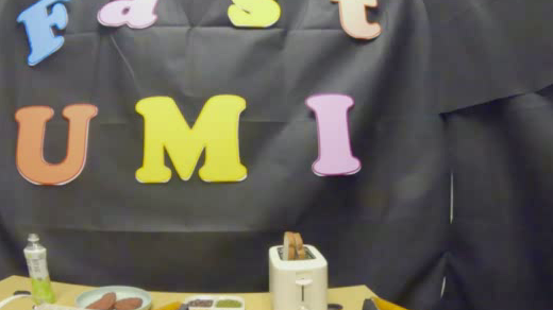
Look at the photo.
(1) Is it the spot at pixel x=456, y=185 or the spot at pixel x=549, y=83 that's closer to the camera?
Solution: It's the spot at pixel x=549, y=83.
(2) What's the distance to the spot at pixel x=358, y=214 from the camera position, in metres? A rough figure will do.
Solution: Estimated at 1.10 metres.
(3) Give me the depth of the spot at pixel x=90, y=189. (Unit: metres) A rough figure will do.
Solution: 0.96 metres or so.
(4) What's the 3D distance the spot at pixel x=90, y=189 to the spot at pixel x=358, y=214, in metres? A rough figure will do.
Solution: I get 0.87 metres.
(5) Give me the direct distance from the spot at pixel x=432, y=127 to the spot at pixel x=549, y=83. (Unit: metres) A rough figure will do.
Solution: It comes to 0.52 metres.
